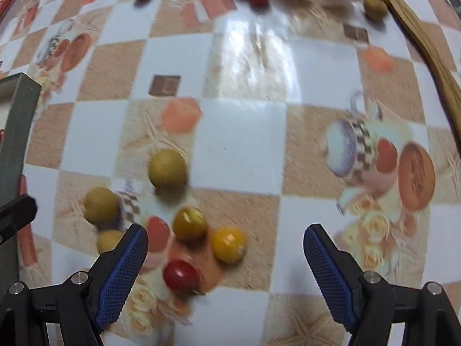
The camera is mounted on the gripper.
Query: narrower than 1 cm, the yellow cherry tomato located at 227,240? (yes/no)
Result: no
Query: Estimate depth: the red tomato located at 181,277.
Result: The red tomato located at 181,277 sits about 13.7 cm away.
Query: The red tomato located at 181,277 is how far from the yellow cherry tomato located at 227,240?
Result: I get 3.8 cm.
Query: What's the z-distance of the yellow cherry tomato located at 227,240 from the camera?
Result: It's about 13.9 cm away.
